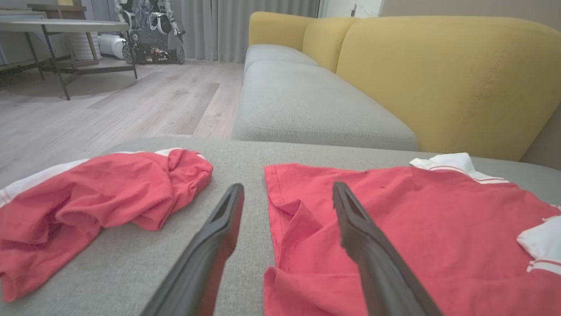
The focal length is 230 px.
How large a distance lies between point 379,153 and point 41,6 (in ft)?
9.765

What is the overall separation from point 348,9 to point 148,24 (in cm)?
238.1

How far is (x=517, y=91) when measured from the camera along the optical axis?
545mm

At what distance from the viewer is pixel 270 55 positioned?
1790 millimetres

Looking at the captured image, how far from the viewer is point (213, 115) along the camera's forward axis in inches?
60.91

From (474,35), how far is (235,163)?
725mm

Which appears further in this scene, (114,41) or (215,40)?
(215,40)

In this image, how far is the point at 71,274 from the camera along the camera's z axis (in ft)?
0.621

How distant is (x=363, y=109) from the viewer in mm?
744

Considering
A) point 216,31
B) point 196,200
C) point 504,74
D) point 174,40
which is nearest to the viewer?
point 196,200

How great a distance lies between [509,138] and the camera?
615 mm

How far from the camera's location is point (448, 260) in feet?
0.725

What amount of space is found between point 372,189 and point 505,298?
0.168m

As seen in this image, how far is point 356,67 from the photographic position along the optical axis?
1.254 meters

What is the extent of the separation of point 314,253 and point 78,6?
328.0cm

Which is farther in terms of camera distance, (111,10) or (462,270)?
(111,10)

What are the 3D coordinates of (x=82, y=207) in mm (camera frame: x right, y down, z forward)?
(-172, 43, 195)

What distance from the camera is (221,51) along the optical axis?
11.360ft

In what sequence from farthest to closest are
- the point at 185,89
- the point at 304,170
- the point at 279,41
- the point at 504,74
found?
the point at 279,41
the point at 185,89
the point at 504,74
the point at 304,170

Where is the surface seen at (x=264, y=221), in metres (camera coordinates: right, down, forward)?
(-0.017, 0.072, 0.255)

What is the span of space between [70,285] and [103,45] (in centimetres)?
359.4

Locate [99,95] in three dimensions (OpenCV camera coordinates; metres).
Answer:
(-1.315, -0.454, 1.664)

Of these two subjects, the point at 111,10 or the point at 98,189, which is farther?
the point at 111,10
